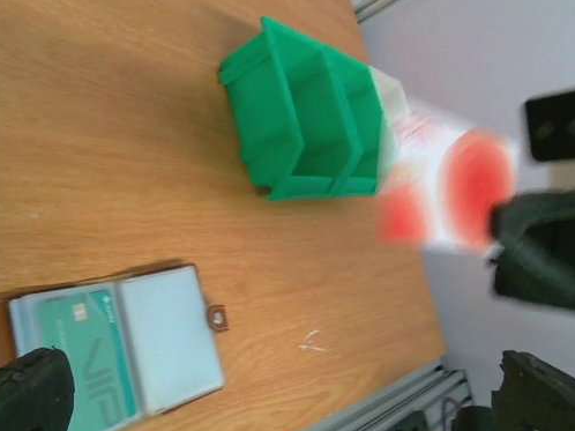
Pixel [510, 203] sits 20.9 cm from the camera.
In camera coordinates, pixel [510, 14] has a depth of 76.7 cm.
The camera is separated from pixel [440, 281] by 79.8 cm.
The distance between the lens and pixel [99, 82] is 36.5 cm.
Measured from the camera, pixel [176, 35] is 45.7 cm away.
